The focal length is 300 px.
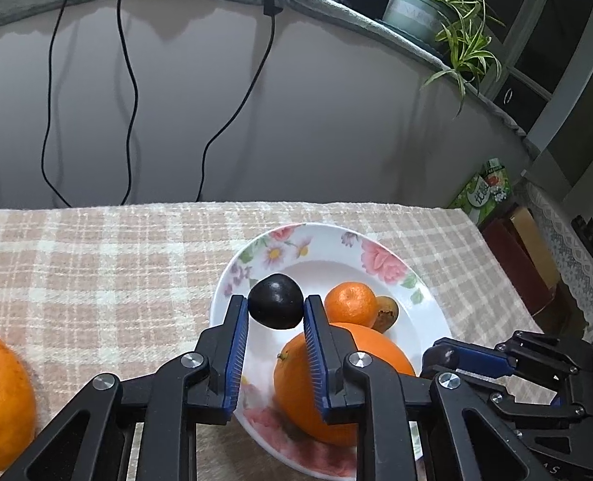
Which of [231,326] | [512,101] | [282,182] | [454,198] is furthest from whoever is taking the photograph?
[512,101]

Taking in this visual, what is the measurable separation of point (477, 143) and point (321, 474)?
0.792 metres

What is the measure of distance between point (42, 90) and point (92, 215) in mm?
218

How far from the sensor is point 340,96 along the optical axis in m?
0.408

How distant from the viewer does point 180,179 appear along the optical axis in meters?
0.419

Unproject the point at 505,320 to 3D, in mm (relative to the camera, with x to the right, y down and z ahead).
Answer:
(277, 107, 307)

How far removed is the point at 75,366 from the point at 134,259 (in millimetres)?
85

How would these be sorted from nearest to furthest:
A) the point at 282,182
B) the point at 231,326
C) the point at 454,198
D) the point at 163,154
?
the point at 231,326 → the point at 163,154 → the point at 282,182 → the point at 454,198

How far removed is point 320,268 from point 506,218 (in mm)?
782

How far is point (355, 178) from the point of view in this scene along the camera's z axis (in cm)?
57.5

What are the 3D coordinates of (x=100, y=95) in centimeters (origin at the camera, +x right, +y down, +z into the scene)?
(-23.3, -17.5, 26.6)

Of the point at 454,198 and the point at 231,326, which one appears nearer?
the point at 231,326

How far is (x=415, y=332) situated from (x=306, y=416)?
128mm

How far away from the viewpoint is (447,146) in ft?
1.985

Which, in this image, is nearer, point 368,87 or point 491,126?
point 368,87

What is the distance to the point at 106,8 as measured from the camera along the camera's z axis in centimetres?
18.7

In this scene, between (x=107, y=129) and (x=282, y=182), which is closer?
(x=107, y=129)

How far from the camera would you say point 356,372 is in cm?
7.6

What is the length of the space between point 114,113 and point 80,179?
0.388 ft

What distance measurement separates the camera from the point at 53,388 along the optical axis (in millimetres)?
103

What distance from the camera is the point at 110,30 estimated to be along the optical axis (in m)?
0.211

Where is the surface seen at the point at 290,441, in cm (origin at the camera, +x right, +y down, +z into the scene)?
(-0.1, 9.8, 11.9)

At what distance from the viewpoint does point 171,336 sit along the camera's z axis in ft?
0.517
